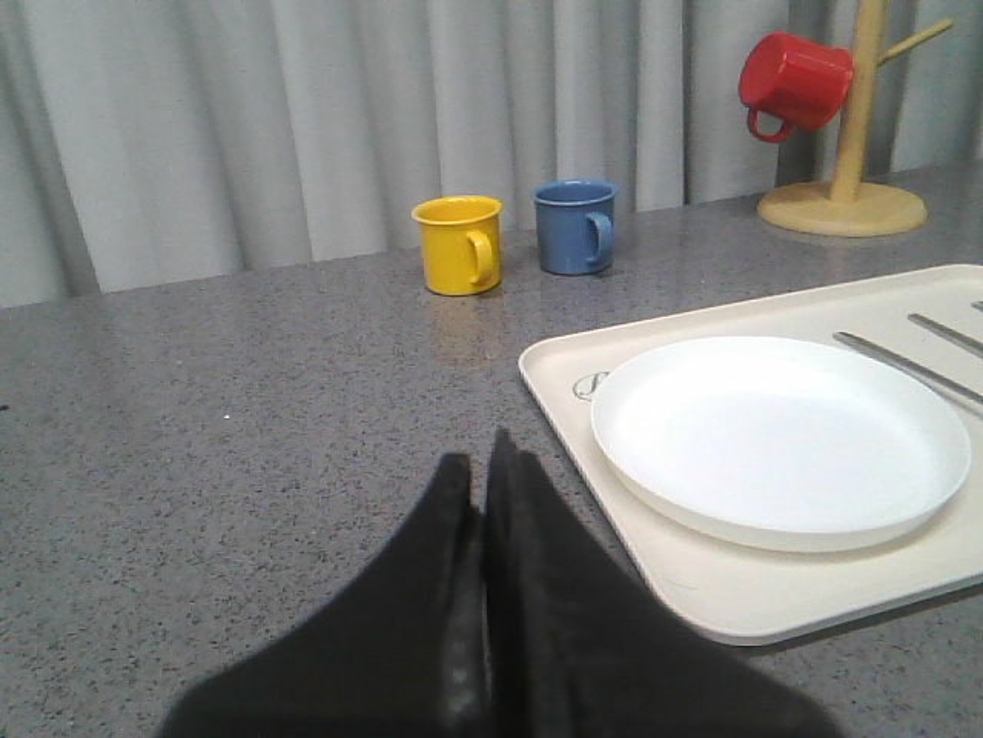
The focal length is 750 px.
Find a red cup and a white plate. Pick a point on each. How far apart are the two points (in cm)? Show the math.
Red cup: pixel (796, 80), depth ~ 65.1 cm
White plate: pixel (784, 445), depth ~ 40.5 cm
Gap across the image ~ 29.6 cm
Depth gap = 65.1 - 40.5 = 24.6 cm
Total distance = sqrt(gap across the image**2 + depth gap**2) = sqrt(29.6**2 + 24.6**2) = 38.5 cm
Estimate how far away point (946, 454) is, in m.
0.367
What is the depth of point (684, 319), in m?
0.541
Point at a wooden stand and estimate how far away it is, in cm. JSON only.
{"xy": [845, 206], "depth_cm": 73.4}
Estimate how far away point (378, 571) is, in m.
0.083
